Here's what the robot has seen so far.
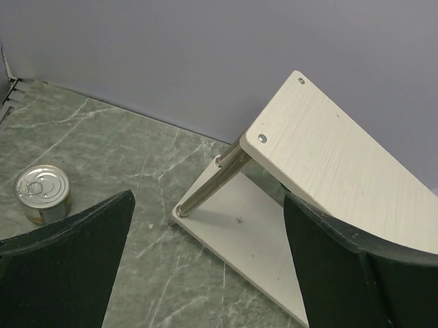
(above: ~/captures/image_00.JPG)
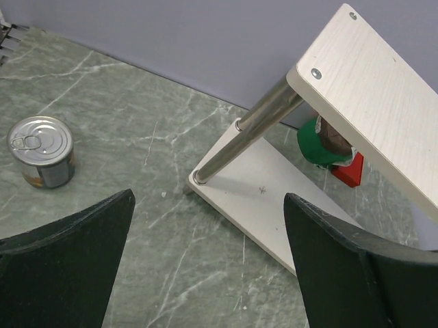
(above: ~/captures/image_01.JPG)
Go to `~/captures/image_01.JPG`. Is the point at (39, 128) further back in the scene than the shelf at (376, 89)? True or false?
True.
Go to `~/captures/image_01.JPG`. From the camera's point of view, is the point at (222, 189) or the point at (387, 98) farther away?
The point at (222, 189).
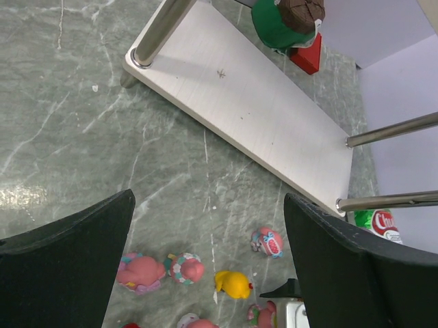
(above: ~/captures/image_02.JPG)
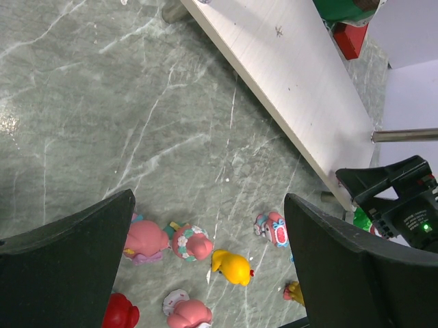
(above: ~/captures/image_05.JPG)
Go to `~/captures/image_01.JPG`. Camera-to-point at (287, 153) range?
Approximately 694 millimeters.
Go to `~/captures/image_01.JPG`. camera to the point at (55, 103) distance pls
Approximately 484 millimeters.
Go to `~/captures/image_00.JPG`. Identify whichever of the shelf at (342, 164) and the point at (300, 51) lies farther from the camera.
The point at (300, 51).
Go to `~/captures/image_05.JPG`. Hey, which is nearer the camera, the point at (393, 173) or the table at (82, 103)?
The table at (82, 103).
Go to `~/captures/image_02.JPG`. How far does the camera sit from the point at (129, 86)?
Approximately 407 millimeters.
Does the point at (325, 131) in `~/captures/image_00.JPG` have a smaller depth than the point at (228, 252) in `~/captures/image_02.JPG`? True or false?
True.
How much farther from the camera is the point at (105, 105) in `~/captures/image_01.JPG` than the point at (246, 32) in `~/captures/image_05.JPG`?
200 millimeters.
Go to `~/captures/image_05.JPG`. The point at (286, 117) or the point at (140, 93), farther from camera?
The point at (286, 117).
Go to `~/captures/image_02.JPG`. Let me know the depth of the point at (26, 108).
Approximately 326 millimeters.
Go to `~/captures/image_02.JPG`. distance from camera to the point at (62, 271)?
Approximately 84 millimeters.
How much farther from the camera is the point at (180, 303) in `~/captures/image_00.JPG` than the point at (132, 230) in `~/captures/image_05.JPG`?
264 millimeters.
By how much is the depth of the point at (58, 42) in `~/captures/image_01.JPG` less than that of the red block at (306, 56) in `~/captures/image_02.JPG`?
125 millimeters.
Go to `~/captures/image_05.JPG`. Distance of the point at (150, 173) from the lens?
Approximately 320 millimeters.
